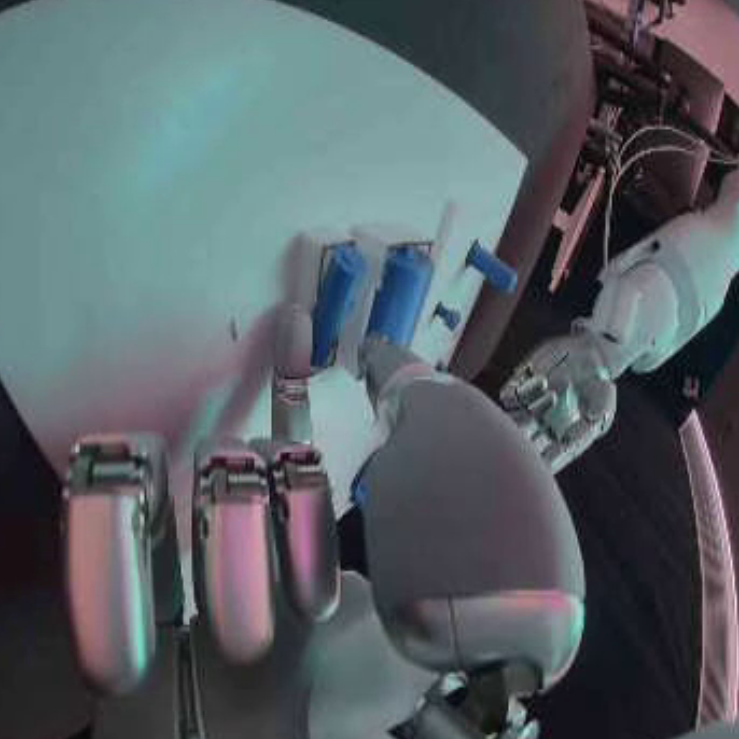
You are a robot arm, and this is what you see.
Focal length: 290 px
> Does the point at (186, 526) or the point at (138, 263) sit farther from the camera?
I think the point at (186, 526).
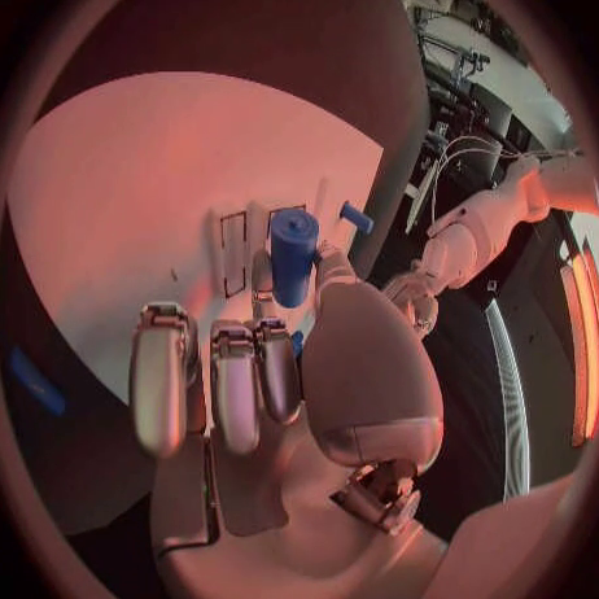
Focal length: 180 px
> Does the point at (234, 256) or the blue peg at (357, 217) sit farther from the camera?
I think the blue peg at (357, 217).
